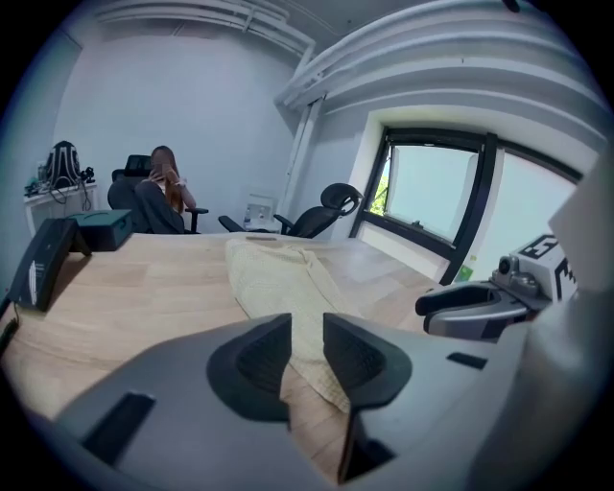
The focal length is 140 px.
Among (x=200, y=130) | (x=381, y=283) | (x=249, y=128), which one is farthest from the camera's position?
(x=249, y=128)

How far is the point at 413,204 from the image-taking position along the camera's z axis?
1.176 m

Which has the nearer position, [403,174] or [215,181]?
[403,174]

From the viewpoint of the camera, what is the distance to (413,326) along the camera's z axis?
0.862ft

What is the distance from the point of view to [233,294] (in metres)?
0.237

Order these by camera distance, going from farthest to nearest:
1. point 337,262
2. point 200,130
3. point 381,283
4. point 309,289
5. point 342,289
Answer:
point 200,130
point 337,262
point 381,283
point 342,289
point 309,289

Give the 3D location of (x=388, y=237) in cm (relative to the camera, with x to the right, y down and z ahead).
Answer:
(70.7, -6.2, 117.2)

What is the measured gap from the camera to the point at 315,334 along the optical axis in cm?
19.0

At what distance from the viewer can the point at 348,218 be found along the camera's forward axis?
130.2 centimetres

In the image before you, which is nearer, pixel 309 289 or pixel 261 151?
pixel 309 289

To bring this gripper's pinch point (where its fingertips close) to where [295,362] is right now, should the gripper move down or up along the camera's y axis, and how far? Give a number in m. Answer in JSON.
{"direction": "down", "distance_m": 0.094}

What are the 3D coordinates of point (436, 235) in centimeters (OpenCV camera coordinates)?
(115.3, -8.0, 103.5)

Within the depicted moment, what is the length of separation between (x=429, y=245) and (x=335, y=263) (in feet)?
2.944

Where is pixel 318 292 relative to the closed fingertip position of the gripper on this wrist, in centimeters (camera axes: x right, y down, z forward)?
(1.7, 4.7, 18.7)

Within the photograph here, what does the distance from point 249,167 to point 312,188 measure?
81.0cm

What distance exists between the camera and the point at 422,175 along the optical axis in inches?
40.26

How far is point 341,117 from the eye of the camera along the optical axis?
1188 millimetres

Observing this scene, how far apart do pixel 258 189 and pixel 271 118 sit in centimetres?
92.6

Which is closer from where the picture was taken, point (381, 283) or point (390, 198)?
point (381, 283)

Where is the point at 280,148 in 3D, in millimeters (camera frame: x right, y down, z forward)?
(-344, -1243, 1650)

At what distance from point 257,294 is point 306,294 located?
0.095m

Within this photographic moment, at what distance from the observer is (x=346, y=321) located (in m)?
0.088

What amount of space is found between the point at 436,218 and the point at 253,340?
1530mm

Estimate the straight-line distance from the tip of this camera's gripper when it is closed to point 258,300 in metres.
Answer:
0.145

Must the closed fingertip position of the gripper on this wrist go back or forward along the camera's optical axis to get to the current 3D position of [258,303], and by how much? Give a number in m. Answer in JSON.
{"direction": "forward", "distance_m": 0.105}

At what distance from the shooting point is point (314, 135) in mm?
1455

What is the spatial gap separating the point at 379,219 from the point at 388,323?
3.693ft
